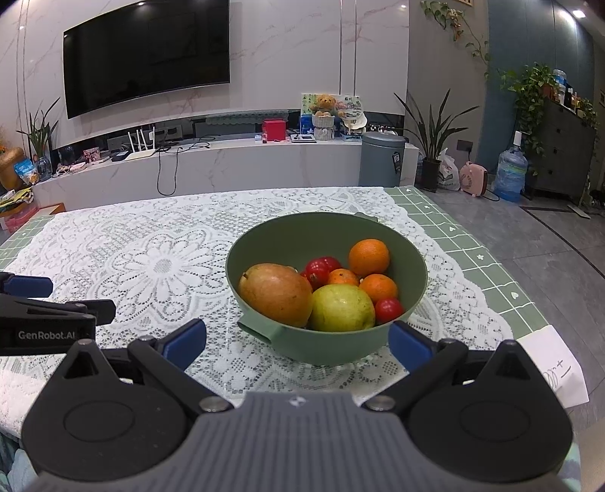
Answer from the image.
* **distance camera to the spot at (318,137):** 169.9 centimetres
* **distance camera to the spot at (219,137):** 174.9 centimetres
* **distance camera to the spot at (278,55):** 147.8 centimetres
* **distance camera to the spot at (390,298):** 27.5 centimetres
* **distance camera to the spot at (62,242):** 46.2 centimetres
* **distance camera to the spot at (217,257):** 41.8 centimetres
